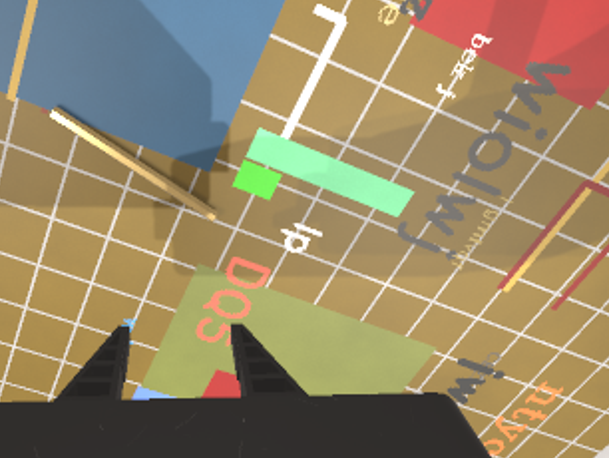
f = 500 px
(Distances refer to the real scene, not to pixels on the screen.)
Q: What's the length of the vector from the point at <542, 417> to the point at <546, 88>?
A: approximately 176 mm
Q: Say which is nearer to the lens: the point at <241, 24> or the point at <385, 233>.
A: the point at <241, 24>
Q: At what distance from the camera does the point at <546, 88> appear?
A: approximately 213 mm
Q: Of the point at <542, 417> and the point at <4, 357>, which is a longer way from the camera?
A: the point at <542, 417>
